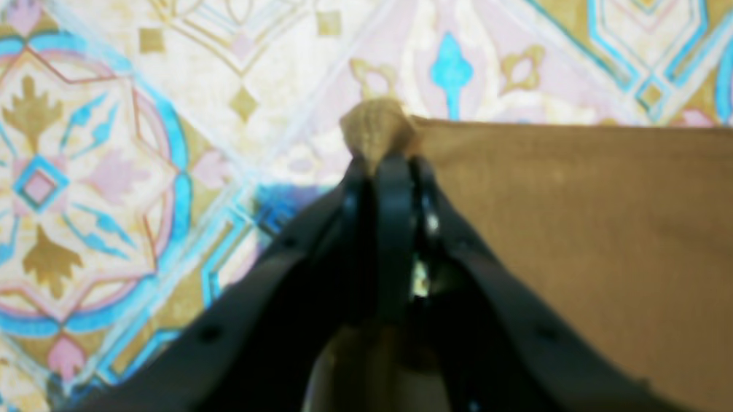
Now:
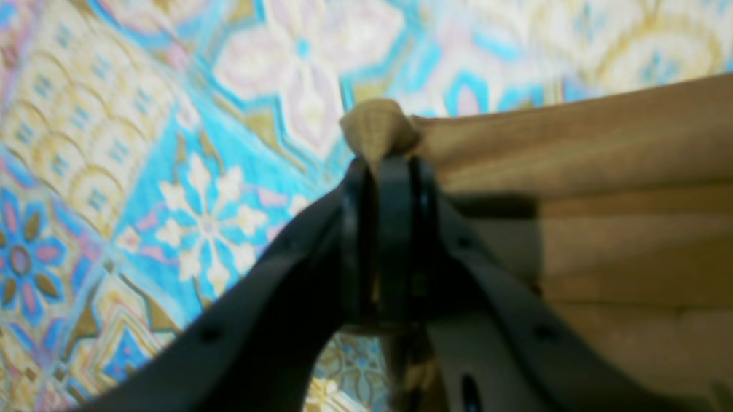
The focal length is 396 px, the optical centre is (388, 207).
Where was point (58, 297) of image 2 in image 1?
out of view
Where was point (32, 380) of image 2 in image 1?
out of view
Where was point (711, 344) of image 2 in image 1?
out of view
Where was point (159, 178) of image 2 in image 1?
out of view
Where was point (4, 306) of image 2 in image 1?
out of view
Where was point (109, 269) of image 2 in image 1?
out of view
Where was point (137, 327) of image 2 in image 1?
out of view
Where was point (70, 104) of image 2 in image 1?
out of view
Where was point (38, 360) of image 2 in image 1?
out of view
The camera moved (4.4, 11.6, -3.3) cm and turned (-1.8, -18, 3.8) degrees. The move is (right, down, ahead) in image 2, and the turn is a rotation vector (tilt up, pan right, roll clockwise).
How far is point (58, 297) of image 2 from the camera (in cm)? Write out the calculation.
In image 1: out of view, so can't triangulate
Estimated depth ≈ 21.2 cm
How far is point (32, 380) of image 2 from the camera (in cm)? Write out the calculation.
In image 1: out of view, so can't triangulate
Estimated depth ≈ 22.5 cm
